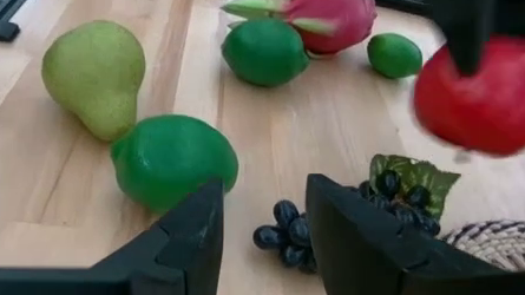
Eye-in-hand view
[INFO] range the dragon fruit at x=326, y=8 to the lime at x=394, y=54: 4.0 inches
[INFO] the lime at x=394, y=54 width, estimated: 2.3 inches
